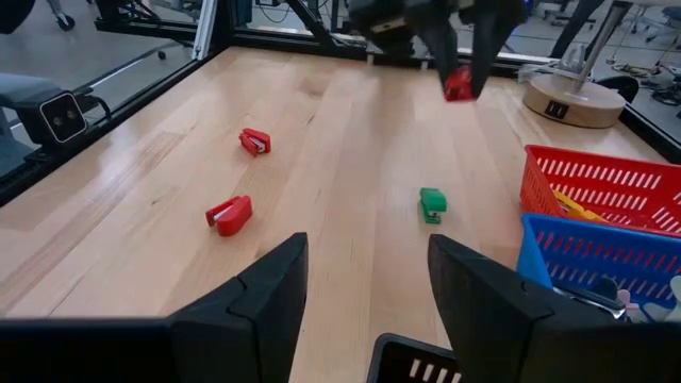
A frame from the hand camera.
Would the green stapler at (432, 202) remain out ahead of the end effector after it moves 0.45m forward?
No.

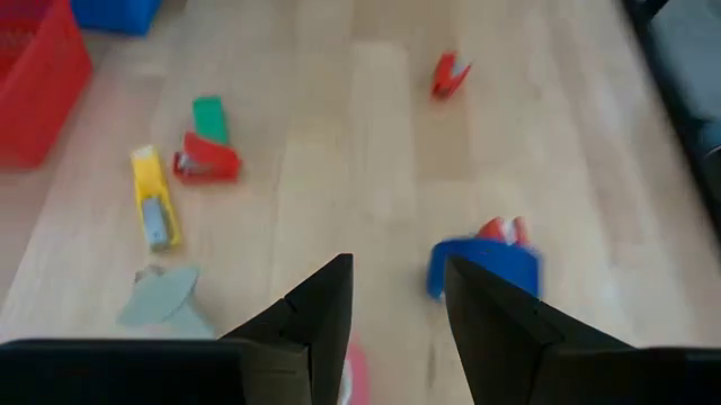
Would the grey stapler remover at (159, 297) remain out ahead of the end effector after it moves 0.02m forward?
Yes.

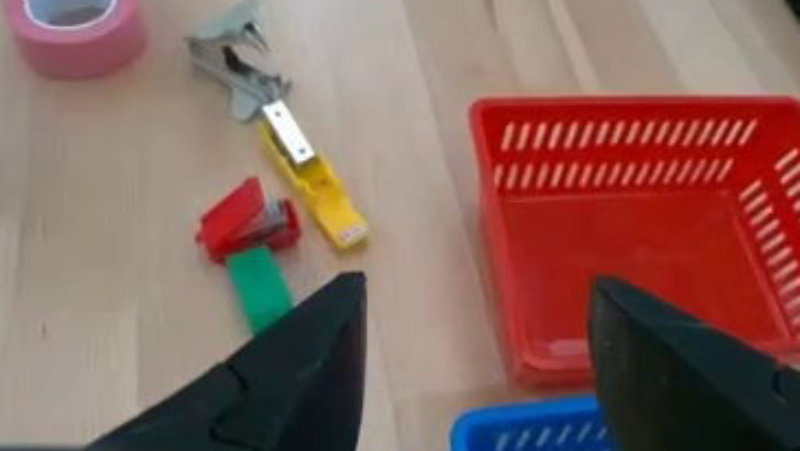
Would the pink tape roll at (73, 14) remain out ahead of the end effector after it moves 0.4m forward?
No.

